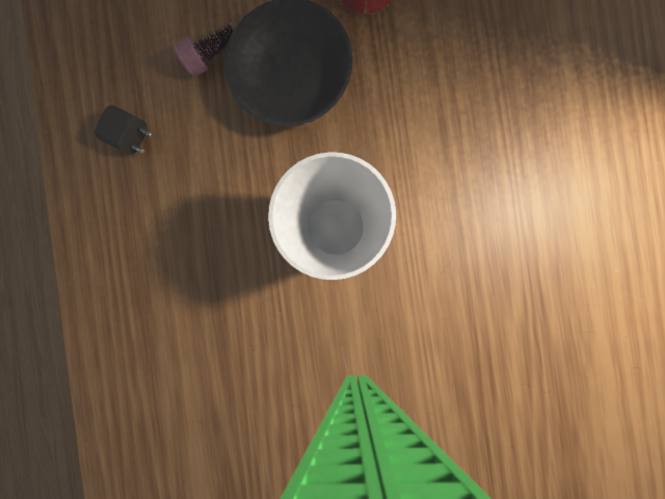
- Along the approach direction, how far must the gripper still advance to reach the cup? Give it in centimetres. Tell me briefly.
- 17.2 centimetres or so.
- How far ahead along the tool axis is the bowl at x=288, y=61 from the TCP? Give it in centimetres. Tell me briefly.
- Approx. 16.9 centimetres.
- What's the vertical misalignment between the gripper heading and the bolt, seen in the wrist cam? Give it in centimetres. Tell me briefly.
- Just 27.1 centimetres up.
- Align with the bolt: left or right? Tell me briefly.
- Looks like left.
- Tool frame: the cup's up/down offset from the tool axis? Give it in centimetres. Tell me briefly.
- Target offset 10.3 centimetres up.
- How far must the jaws travel forward to reach the level of the charger? Give it in centimetres. Tell me briefly.
- Around 15.7 centimetres forward.
- For the cup, what's the left/right correction for the gripper? Give it in centimetres. Tell me briefly.
- 1.1 centimetres left.
